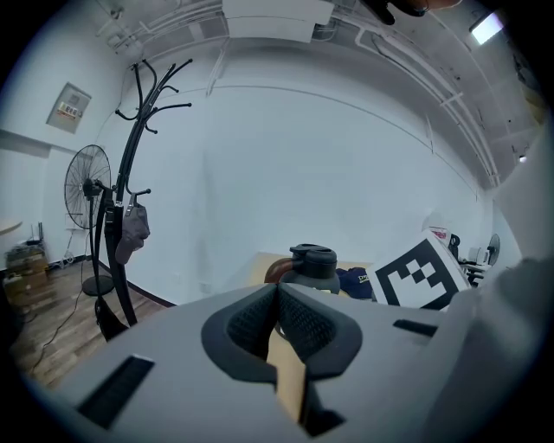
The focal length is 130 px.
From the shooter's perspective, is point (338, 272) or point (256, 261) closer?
point (338, 272)

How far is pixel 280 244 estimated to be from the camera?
3.141ft

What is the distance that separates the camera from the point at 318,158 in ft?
3.12

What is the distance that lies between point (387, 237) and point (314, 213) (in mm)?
764

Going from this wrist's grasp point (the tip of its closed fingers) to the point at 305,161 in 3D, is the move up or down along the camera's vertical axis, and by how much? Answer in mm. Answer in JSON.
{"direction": "up", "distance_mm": 495}

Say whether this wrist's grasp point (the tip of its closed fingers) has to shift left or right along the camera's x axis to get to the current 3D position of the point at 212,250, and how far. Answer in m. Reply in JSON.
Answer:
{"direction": "left", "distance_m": 0.506}

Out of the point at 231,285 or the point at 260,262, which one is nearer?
the point at 260,262

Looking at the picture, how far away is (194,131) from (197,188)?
1.731ft

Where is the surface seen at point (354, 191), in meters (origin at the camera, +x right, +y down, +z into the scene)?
(0.634, -0.222, 0.967)

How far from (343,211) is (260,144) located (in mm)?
826

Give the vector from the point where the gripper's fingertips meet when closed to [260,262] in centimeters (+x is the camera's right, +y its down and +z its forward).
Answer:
(-10.0, 20.6, 64.0)

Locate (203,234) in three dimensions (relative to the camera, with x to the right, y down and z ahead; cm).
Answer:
(-56.5, 12.6, 94.2)

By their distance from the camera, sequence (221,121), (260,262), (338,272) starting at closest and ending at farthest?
(338,272)
(260,262)
(221,121)

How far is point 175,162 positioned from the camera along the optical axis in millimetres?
913

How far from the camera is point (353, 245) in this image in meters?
0.98

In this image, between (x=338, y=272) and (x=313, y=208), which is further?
(x=313, y=208)

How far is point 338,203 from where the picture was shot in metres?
0.96

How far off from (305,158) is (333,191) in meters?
0.33

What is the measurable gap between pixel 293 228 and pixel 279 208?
18.4 centimetres

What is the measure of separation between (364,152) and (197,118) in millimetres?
1528

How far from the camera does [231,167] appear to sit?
932 millimetres

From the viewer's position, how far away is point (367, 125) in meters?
0.95

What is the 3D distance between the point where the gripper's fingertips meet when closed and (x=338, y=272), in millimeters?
590

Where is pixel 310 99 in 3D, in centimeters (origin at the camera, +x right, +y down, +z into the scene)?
(30.8, -108.6, 93.4)

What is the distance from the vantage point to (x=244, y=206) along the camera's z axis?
0.94 m

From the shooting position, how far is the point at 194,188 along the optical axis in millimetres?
927

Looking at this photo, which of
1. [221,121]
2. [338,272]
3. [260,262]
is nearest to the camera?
[338,272]
